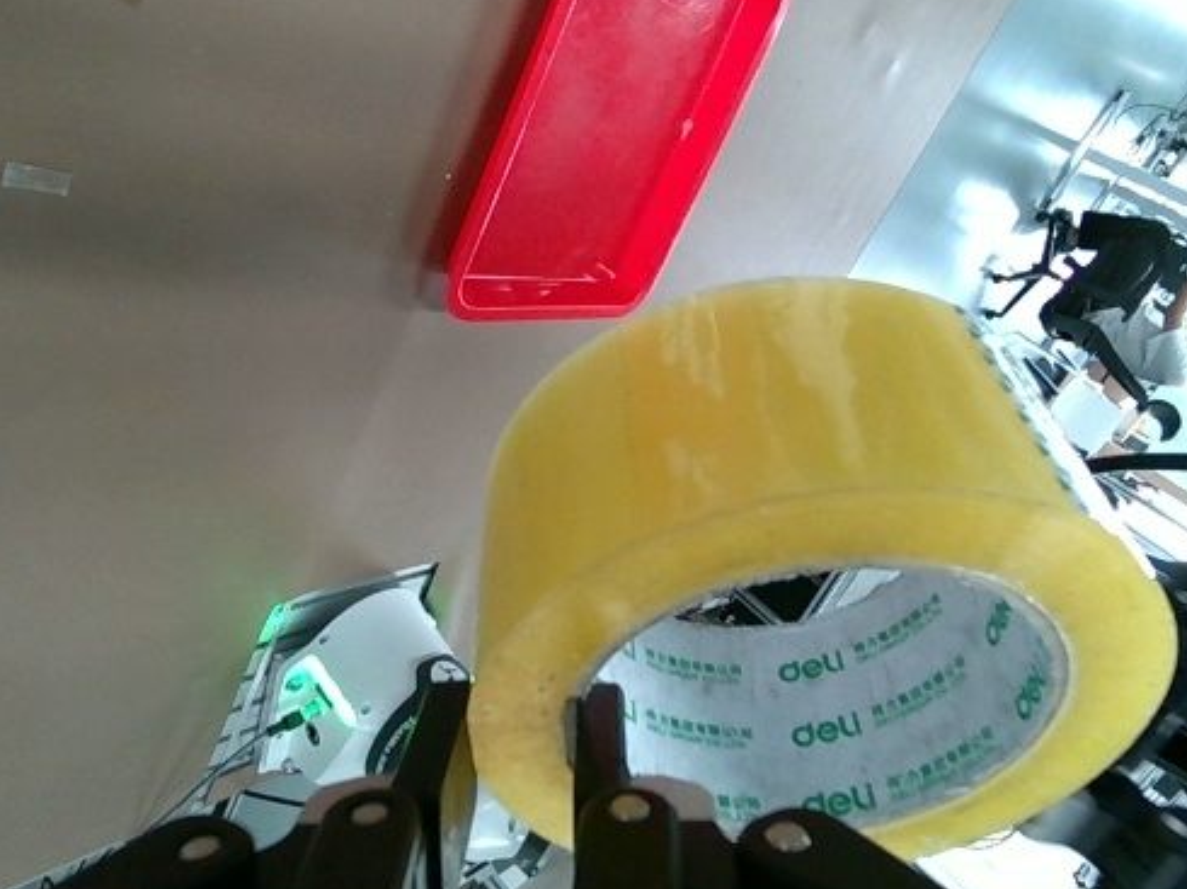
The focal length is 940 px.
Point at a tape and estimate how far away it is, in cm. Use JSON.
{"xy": [757, 432], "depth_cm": 12.0}
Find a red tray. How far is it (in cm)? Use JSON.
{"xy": [664, 13], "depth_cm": 75.1}
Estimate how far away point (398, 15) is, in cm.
58.0
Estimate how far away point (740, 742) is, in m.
0.18
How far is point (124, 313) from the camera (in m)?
0.56
